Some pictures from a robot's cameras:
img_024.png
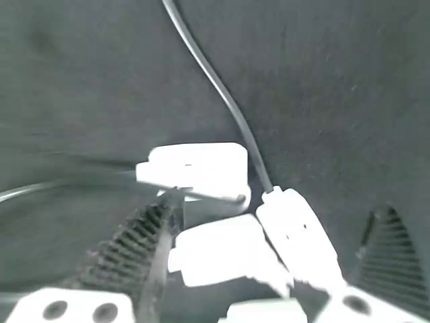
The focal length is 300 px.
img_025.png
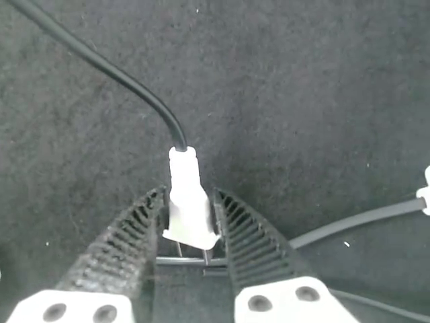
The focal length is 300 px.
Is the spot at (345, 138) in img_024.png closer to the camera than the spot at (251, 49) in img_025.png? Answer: no
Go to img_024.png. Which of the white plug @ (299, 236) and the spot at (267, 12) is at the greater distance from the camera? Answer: the white plug @ (299, 236)
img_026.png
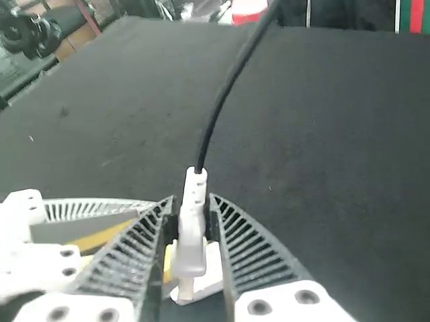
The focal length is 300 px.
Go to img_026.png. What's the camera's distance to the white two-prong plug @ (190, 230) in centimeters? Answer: 12.5 cm
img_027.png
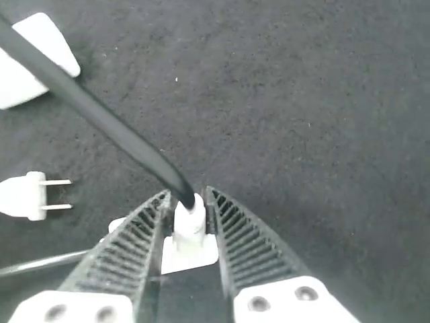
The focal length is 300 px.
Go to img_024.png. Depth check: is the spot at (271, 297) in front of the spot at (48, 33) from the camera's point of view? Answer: no
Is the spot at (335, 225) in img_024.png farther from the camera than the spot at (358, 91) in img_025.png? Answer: yes
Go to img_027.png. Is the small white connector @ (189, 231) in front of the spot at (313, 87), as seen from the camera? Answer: yes
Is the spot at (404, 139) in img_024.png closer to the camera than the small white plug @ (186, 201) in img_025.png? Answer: no
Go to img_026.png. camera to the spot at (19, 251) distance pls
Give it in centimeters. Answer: 13.7 cm
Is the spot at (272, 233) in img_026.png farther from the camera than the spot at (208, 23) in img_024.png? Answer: yes
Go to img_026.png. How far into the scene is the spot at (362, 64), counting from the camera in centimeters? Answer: 34.7 cm
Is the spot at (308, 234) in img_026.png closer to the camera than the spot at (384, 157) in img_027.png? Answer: no
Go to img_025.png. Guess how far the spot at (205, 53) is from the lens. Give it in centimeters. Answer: 14.6 cm
